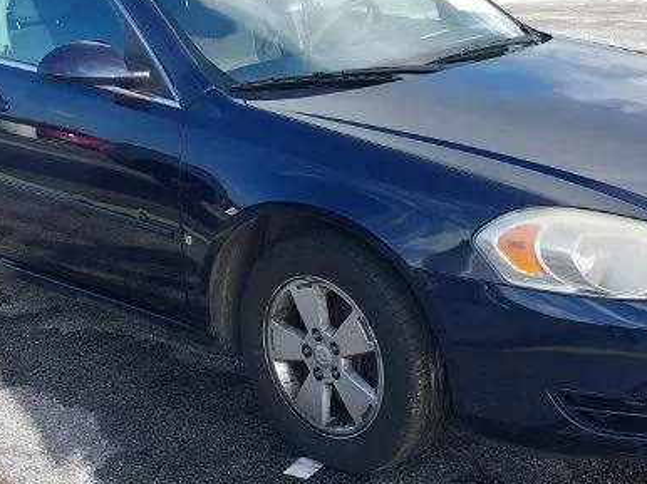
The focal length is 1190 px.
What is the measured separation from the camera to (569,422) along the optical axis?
9.54 feet

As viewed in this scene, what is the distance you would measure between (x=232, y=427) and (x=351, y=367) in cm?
63

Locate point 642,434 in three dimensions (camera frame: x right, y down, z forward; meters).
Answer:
(0.77, 0.47, 2.88)

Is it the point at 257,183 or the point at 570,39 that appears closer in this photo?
the point at 257,183

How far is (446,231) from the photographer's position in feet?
9.72

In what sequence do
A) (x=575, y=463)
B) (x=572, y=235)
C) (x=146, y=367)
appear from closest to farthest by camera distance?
(x=572, y=235), (x=575, y=463), (x=146, y=367)

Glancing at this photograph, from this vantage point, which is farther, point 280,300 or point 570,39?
point 570,39

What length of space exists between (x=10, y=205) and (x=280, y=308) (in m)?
1.26

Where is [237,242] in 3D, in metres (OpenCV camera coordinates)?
(-0.25, 0.00, 3.43)

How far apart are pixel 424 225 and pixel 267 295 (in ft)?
2.00

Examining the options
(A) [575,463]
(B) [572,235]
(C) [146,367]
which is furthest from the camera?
(C) [146,367]

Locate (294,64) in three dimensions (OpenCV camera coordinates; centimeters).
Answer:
(-9, -56, 373)

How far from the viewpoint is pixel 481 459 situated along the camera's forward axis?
3449mm

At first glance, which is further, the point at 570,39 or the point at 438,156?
the point at 570,39

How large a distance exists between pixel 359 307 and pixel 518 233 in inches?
19.2

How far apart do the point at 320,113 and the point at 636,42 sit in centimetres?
931

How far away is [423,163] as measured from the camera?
3086 millimetres

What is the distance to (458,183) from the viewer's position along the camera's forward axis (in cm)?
302

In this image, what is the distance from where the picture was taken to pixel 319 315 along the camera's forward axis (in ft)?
10.8

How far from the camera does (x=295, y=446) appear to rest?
3463 millimetres

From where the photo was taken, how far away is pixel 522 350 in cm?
289

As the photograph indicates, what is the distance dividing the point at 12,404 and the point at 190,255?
0.87m

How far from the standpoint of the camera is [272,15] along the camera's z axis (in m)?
3.92
